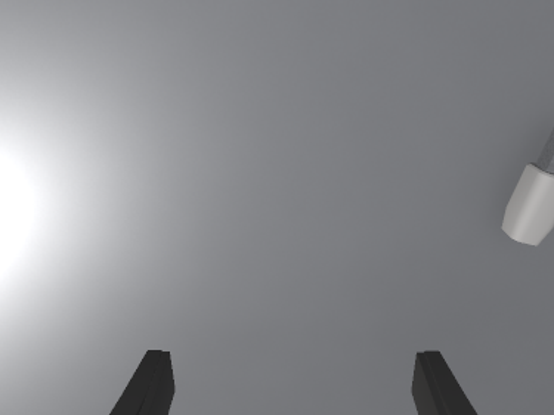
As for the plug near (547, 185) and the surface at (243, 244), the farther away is the surface at (243, 244).
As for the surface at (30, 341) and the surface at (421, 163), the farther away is the surface at (30, 341).
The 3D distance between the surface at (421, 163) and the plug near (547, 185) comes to 1.2 in.
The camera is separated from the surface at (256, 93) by 4.6 in.
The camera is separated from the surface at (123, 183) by 5.0 in.
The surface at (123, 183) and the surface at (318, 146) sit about 2.1 in from each other.
